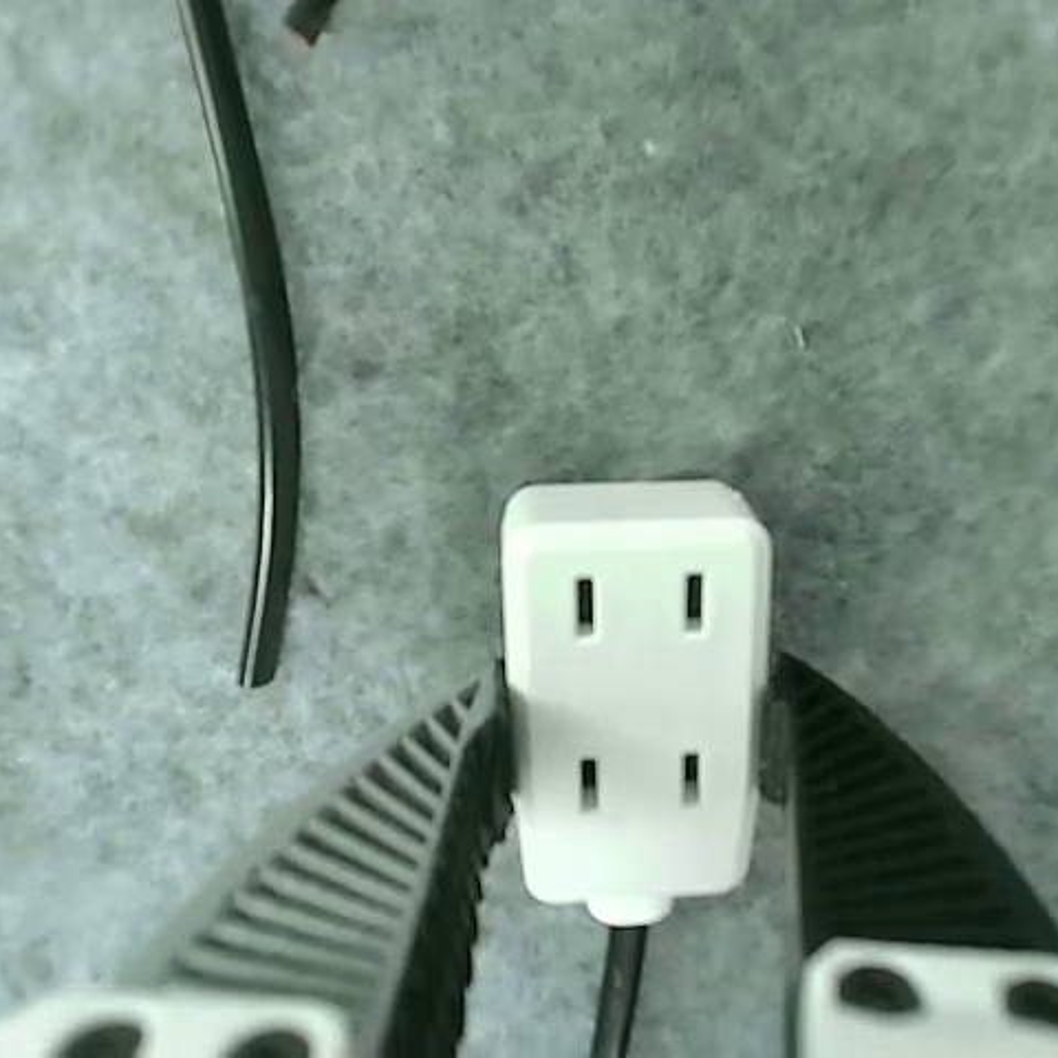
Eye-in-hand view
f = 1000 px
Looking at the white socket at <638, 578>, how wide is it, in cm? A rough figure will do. about 3cm
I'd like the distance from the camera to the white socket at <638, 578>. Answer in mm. about 101mm
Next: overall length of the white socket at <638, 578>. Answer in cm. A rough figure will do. about 5cm
